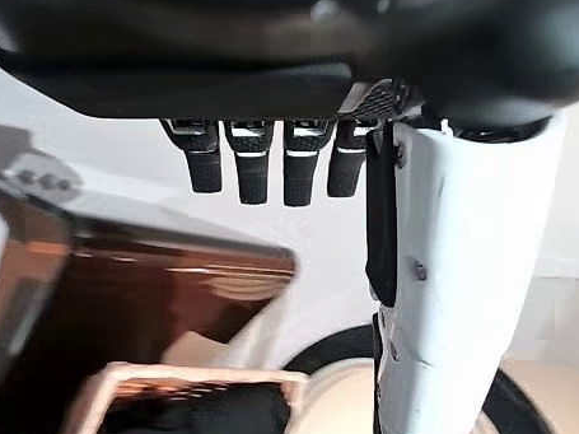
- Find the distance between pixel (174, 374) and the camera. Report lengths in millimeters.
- 331 mm
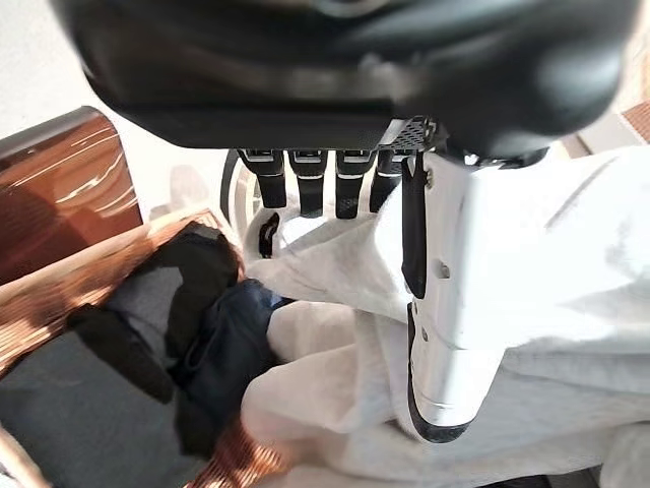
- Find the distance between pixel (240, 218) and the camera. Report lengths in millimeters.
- 497 mm
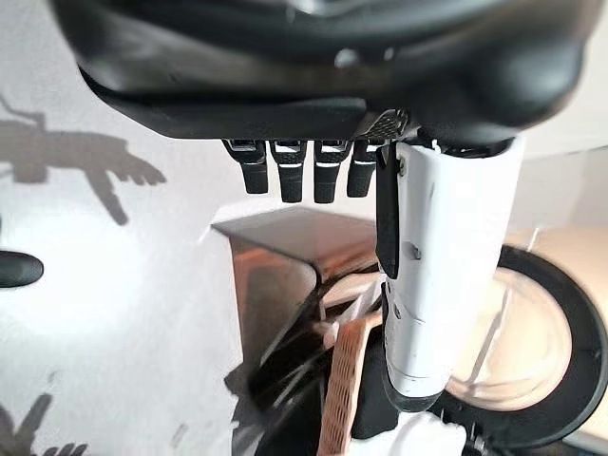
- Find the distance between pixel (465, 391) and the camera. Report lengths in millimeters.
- 627 mm
